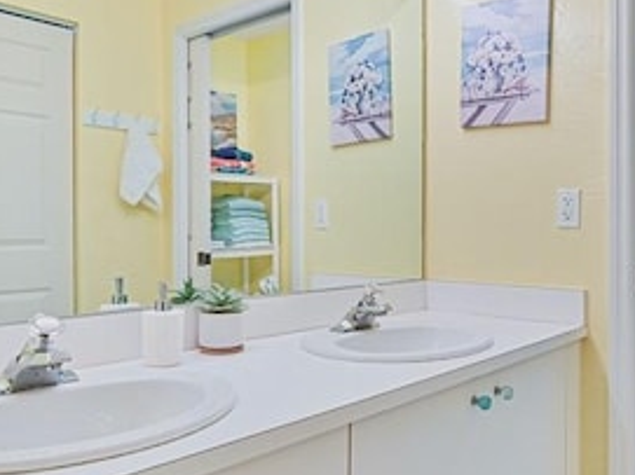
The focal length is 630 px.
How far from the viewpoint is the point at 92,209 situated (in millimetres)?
1354

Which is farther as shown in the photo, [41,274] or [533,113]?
[533,113]

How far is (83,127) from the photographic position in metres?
1.34

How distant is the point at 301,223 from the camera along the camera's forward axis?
1.82 metres

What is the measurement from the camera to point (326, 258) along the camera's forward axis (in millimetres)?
1862

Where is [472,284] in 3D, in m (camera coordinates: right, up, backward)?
(0.49, -0.15, -1.96)

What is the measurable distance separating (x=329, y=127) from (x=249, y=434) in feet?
3.94

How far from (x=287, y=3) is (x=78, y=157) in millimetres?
756

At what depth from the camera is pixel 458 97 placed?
2007 mm

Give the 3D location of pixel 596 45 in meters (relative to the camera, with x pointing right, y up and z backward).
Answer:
(0.77, 0.53, -1.68)

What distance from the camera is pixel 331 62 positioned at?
73.9 inches

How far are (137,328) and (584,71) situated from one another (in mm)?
1344

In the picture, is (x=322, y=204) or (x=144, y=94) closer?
(x=144, y=94)

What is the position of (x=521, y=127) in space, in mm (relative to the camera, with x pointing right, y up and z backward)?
(615, 329, -1840)

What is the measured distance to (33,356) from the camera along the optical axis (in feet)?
3.53

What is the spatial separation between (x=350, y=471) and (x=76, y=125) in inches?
34.3

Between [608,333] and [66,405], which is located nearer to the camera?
[66,405]

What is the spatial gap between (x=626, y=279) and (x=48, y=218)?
141 cm

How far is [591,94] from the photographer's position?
1690 mm

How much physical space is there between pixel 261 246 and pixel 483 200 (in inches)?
28.4

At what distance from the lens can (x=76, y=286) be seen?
1316 millimetres

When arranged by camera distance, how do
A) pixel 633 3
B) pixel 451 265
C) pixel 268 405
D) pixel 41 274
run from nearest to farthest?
pixel 268 405, pixel 41 274, pixel 633 3, pixel 451 265

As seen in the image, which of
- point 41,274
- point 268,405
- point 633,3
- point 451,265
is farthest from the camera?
point 451,265
